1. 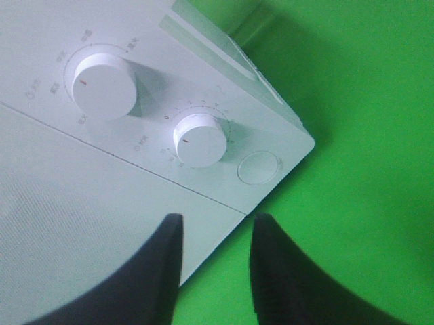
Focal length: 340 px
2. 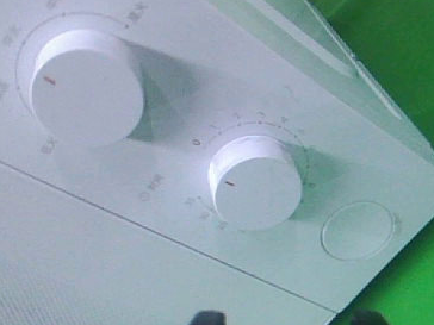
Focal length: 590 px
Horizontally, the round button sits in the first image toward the left.
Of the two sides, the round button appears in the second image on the left.
